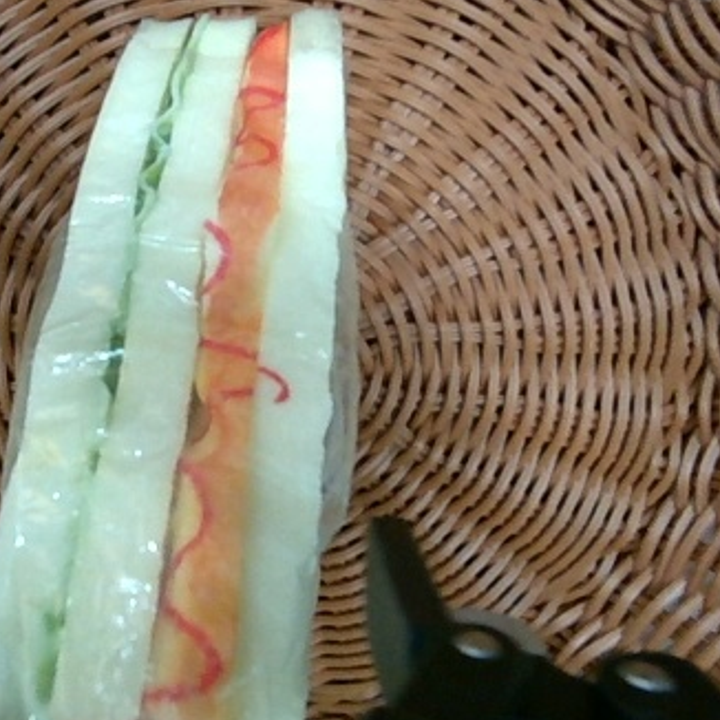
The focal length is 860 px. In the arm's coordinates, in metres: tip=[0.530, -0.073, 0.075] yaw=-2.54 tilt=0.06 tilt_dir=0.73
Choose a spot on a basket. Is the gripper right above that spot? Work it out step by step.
Basket: at (639, 18)
Where the gripper would land: (172, 546)
Offset right in the image ≈ 0.103 m
Offset up in the image ≈ 0.102 m
Image right, in the arm's axes = (cos(yaw), sin(yaw)) = (cos(-2.54), sin(-2.54)) = (-0.824, -0.566)
Image up, in the arm's axes = (-sin(yaw), cos(yaw)) = (0.566, -0.824)
Move = offset right · image right + offset up · image up = 0.103 · (-0.824, -0.566) + 0.102 · (0.566, -0.824) = (-0.027, -0.142) m
Target = tip + move = (0.530, -0.073) + (-0.027, -0.142) = (0.503, -0.215) m
Distance to move = √((-0.027)² + (-0.142)²) = 0.145 m
Lined up (within 0.02 m)? 0.145 ≥ 0.02, so no
